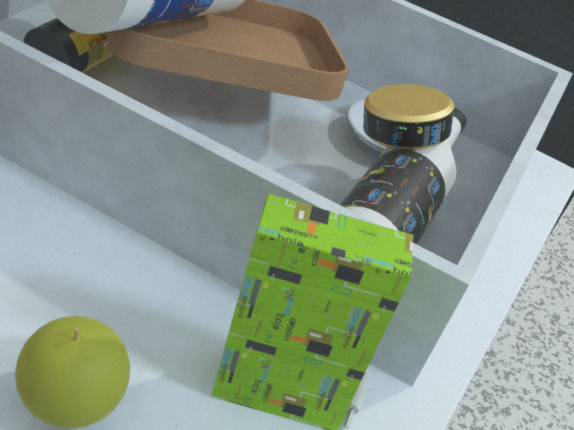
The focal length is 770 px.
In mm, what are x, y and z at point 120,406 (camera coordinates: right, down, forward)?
(-117, 135, 537)

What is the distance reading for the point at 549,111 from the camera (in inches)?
29.61

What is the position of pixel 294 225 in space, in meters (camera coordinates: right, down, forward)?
(0.004, 0.006, 0.464)

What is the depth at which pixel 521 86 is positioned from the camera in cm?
84.9

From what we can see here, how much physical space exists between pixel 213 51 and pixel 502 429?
3.277 feet

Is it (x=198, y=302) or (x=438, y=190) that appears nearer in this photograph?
(x=198, y=302)

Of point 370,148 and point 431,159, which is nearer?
point 431,159

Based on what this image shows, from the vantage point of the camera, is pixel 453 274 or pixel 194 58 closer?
pixel 453 274

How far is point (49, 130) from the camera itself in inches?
25.76

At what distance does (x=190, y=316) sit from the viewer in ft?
2.01

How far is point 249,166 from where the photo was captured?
1.894ft

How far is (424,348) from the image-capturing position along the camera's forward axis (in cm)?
58.4

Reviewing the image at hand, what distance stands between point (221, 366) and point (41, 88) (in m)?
0.28

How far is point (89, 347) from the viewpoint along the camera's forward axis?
48.6cm

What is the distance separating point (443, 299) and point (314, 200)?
0.12 m

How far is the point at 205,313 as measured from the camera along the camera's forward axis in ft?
2.03

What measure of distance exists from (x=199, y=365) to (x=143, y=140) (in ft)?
0.60
